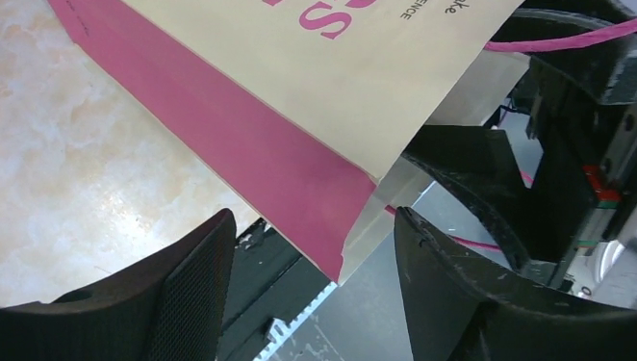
### Of the point at 456,287 and the point at 68,284, which lies nearer to the camera?
(A) the point at 68,284
(B) the point at 456,287
B

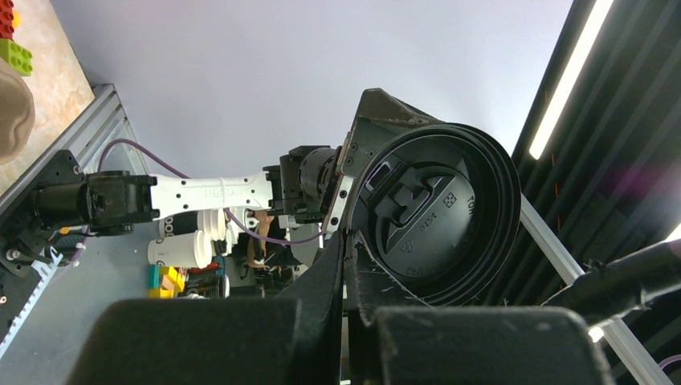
### Of the point at 2,147 and the point at 161,17, which lies nearer to the camera?
(A) the point at 2,147
(B) the point at 161,17
A

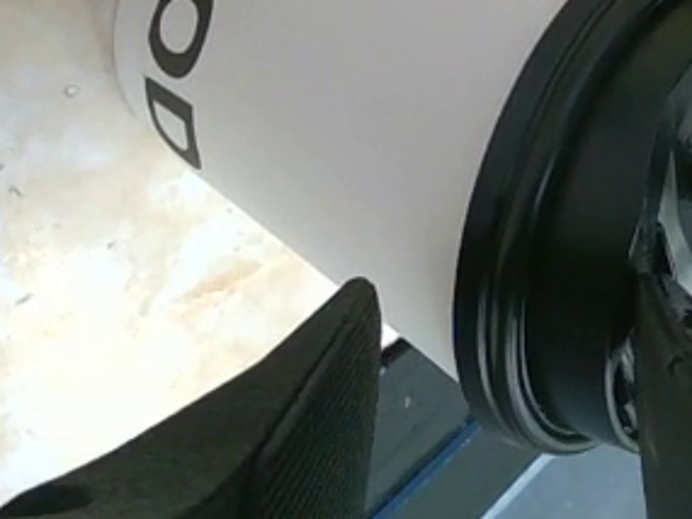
### Of the point at 615,78 and the point at 78,408, which lies nearer to the camera?
(A) the point at 615,78
(B) the point at 78,408
A

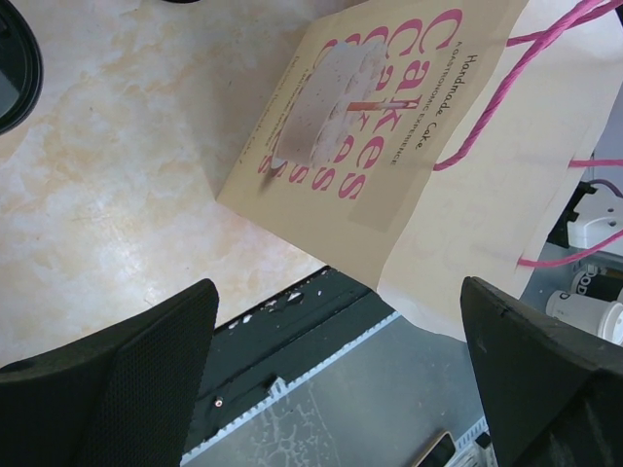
### Of the point at 153,290 and the point at 430,75, which lies nearer to the camera?
(A) the point at 430,75
(B) the point at 153,290
A

